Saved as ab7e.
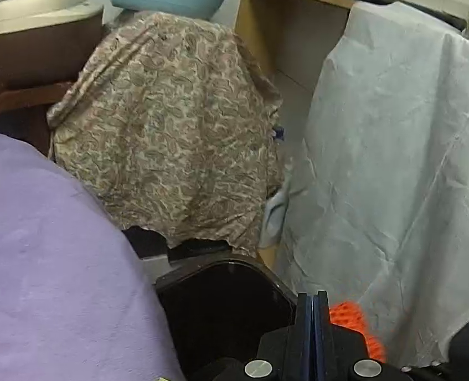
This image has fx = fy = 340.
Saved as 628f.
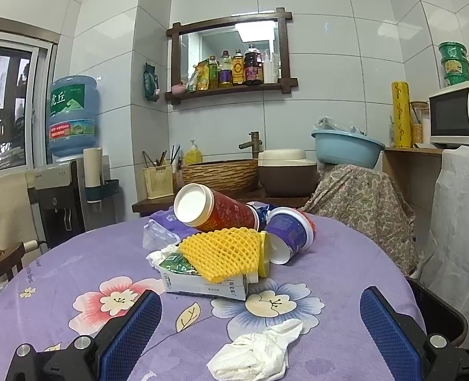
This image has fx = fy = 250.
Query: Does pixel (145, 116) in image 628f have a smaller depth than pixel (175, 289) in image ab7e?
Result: Nope
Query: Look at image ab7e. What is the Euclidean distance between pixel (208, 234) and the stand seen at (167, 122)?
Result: 36.0 centimetres
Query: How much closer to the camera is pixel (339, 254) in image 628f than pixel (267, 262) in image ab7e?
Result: 63.3 centimetres
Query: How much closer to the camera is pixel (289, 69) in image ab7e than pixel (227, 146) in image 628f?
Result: 28.6 centimetres
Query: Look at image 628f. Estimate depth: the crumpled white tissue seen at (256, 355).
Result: 17.8 centimetres
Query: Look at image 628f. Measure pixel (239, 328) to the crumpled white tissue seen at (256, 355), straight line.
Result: 7.0 centimetres
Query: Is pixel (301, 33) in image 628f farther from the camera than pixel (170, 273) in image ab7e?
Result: Yep
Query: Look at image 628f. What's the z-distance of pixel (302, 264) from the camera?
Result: 38.6 centimetres
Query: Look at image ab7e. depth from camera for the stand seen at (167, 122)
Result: 72.4 centimetres
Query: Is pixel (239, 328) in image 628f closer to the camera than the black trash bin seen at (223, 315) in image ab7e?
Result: Yep
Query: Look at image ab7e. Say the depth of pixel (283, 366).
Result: 7.8 centimetres
